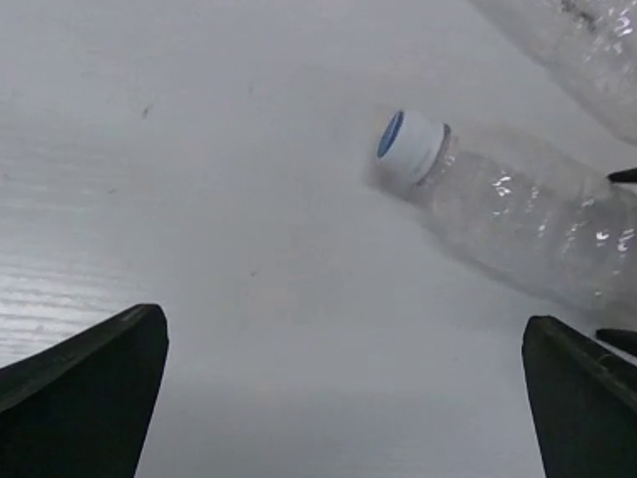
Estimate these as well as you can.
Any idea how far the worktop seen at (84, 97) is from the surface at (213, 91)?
about 2.2 inches

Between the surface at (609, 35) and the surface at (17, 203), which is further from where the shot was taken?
the surface at (609, 35)

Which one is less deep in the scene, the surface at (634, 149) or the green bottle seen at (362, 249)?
not in this picture

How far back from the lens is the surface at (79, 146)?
about 11.3 inches

